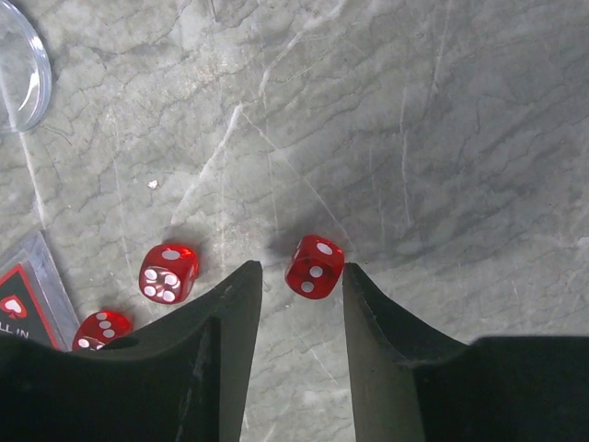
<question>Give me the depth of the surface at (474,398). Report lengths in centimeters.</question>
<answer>Roughly 3.3 centimeters</answer>
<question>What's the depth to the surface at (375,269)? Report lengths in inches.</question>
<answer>Roughly 6.3 inches</answer>
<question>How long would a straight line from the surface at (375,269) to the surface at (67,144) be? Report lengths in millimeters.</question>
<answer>Roughly 127 millimeters</answer>
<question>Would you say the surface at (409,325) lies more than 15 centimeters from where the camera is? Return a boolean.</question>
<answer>False</answer>
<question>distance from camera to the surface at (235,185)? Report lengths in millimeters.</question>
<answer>Roughly 152 millimeters</answer>
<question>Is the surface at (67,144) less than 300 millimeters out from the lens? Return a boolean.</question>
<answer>True</answer>
